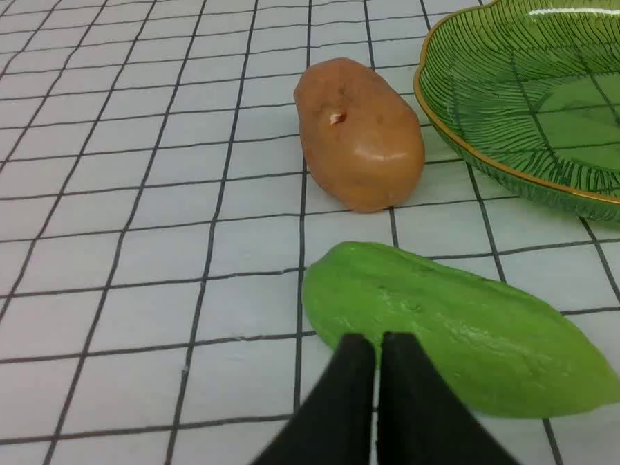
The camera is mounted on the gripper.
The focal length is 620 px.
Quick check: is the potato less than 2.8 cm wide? No
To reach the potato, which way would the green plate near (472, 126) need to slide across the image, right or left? Left
